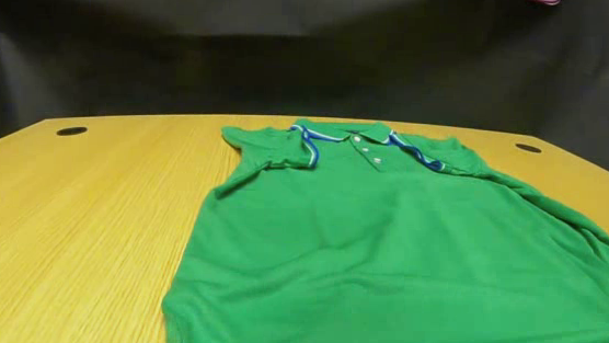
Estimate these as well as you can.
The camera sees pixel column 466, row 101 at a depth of 0.713m.
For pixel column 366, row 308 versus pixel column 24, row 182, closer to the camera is pixel column 366, row 308.
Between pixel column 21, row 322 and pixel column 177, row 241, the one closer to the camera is pixel column 21, row 322.
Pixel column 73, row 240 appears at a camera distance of 0.205m.
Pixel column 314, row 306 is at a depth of 0.180m.
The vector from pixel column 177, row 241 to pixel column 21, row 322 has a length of 0.122m.
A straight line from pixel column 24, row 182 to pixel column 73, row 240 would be 0.154m long.
